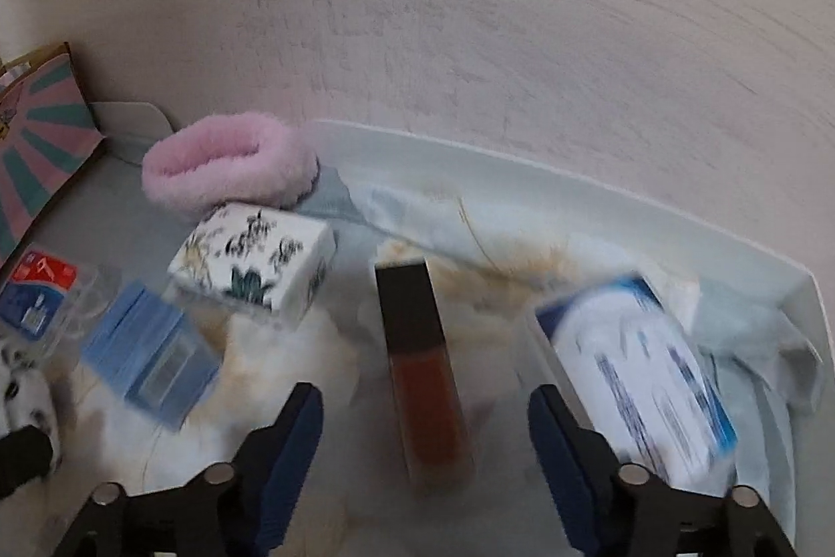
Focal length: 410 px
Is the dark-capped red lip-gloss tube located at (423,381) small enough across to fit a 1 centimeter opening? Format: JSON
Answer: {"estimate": false}
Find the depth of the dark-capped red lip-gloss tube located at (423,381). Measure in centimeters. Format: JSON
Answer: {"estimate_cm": 13.4}
